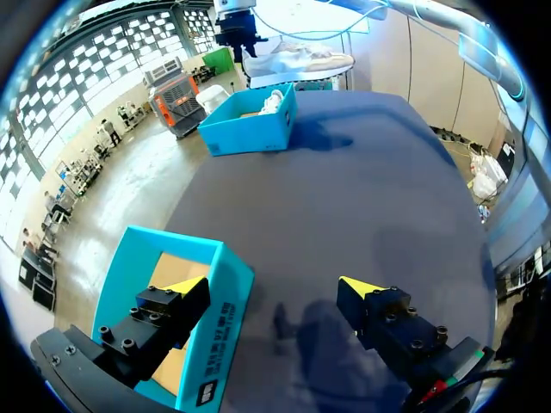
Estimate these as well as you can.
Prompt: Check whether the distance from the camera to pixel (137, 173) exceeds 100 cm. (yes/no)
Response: yes

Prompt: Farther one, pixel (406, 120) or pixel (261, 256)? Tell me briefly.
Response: Of the two, pixel (406, 120) and pixel (261, 256), the farther is pixel (406, 120).

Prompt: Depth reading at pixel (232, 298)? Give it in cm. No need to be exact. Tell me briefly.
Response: Along the camera's viewing axis, pixel (232, 298) is 27 cm out.

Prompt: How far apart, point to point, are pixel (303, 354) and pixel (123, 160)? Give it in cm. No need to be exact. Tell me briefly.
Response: The distance of pixel (303, 354) from pixel (123, 160) is about 555 cm.

